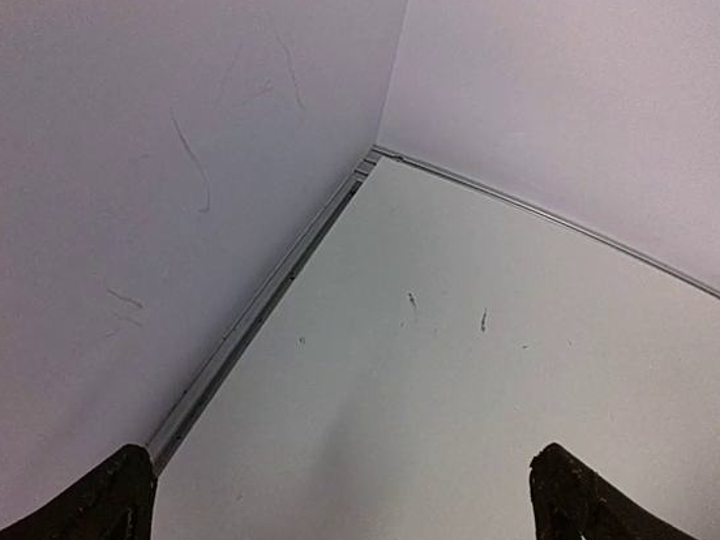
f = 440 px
**Question:** Taking depth into account, what's the distance between the surface at (659, 313) and the surface at (137, 123)?
**Answer:** 50.1 centimeters.

**Question:** Can you tell how far the surface at (240, 0) is from the camera?
**Answer:** 17.7 centimeters.

**Question:** Judging from the image, how far is the surface at (240, 0) from the surface at (463, 185)?
**Answer:** 40.7 centimeters.

**Question:** Compute the depth of the surface at (463, 185) in camera coordinates.
**Answer:** 53.9 centimeters.

